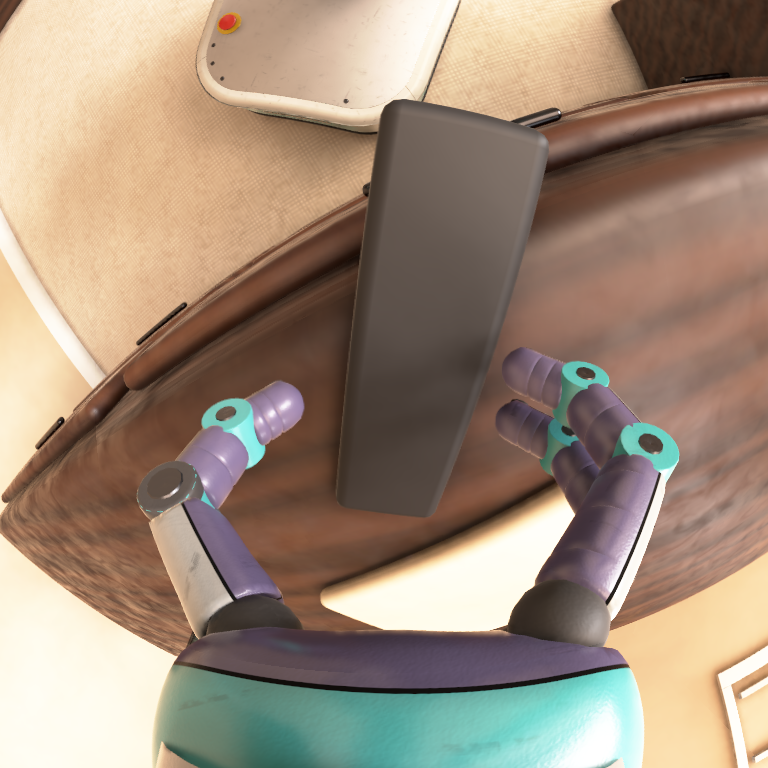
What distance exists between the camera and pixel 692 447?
15.6cm

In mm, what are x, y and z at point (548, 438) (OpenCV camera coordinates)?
(47, 16, 98)

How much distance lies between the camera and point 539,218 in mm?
110

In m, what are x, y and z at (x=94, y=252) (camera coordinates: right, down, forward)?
(-0.917, -0.416, 0.862)

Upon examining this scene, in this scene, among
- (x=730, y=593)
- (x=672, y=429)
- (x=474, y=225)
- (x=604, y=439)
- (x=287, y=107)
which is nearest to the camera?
(x=604, y=439)

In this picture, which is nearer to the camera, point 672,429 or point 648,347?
point 648,347

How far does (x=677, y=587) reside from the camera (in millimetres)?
273

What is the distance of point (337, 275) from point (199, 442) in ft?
0.336

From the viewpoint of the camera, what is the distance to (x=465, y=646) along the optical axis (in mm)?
37

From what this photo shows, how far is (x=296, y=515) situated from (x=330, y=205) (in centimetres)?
79.3

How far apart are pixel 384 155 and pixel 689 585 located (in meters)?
0.496

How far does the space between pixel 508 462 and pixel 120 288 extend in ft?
4.023

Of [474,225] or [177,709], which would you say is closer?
[177,709]

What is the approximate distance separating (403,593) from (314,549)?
6.4 cm

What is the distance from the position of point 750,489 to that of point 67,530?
0.639m

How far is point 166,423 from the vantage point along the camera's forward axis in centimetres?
16.5

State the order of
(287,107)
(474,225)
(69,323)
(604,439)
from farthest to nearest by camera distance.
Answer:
(69,323), (287,107), (474,225), (604,439)

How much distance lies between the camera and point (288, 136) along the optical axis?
70.9 cm

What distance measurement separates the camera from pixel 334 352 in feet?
0.447

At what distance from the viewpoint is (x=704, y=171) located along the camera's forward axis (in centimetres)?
8.6

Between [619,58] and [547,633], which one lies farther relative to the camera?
[619,58]

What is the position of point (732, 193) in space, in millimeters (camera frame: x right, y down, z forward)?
(137, -75, 84)

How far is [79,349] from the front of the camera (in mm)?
1038
